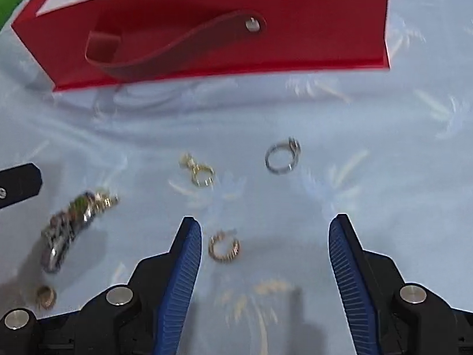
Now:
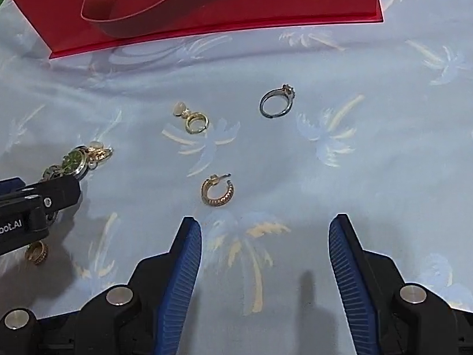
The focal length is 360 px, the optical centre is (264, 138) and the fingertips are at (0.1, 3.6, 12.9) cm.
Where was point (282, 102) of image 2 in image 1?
[288, 156]
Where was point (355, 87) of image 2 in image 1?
[361, 141]
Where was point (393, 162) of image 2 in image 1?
[397, 219]
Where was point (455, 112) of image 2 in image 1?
[458, 167]
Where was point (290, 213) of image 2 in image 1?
[295, 271]
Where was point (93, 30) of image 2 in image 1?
[97, 69]
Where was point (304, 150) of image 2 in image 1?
[309, 208]
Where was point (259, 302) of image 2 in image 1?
out of view
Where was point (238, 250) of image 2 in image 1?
[244, 306]
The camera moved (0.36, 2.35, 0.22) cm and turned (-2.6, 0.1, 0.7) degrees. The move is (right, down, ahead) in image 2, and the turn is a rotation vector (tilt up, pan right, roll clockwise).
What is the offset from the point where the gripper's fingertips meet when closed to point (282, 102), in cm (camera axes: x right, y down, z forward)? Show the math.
Same point in image 1: (288, 156)
Lens distortion: small
With the camera's turn undone = (288, 156) rotated by (2.6, -0.1, -0.7) degrees = (287, 139)
Shift in y = 139 - 102 = 37 px
Pixels from centre = 139 - 138 = 1 px
Depth = (focal length * move down - pixels from centre * move ahead) / shift = (360 * 2.35 - 1 * 0.22) / 37 = (846 - 0.22) / 37 = 845.78 / 37 = 22.9 cm
Right of the camera = (x - centre x) * depth / focal length = (282 - 264) * 22.9 / 360 = 1.1 cm
Down from the camera = (y - centre y) * depth / focal length = (102 - 138) * 22.9 / 360 = -2.3 cm
From the fingertips = (right, down, depth) - fingertips = (1.1, -2.3, 22.9) - (0.1, 3.6, 12.9) = (1.0, -5.9, 10.0) cm
If I closed now, would that point be between the fingertips? no
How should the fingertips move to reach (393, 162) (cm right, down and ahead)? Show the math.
Same point in image 1: (397, 219)
Lens distortion: too large to triangulate
Estimated depth ≈ 18.7 cm
Right of the camera ≈ 7.0 cm
Down from the camera ≈ 1.3 cm
From the fingertips = (right, down, depth) - fingertips = (7.0, 1.3, 18.7) - (0.1, 3.6, 12.9) = (6.9, -2.3, 5.8) cm
If I closed now, would that point be between the fingertips? no
